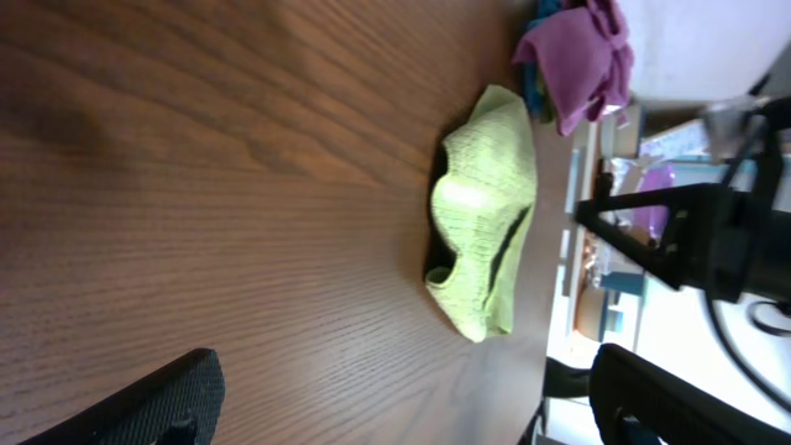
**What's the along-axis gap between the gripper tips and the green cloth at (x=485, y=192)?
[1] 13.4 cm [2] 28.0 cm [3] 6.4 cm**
[2] 28.0 cm

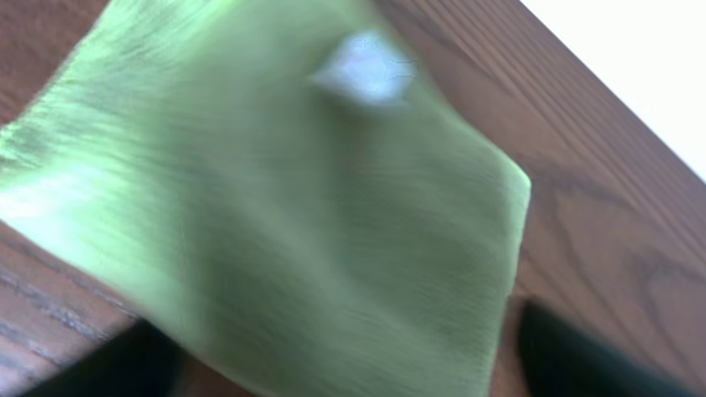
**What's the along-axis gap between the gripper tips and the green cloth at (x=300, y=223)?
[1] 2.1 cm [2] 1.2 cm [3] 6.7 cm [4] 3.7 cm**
[3] 6.7 cm

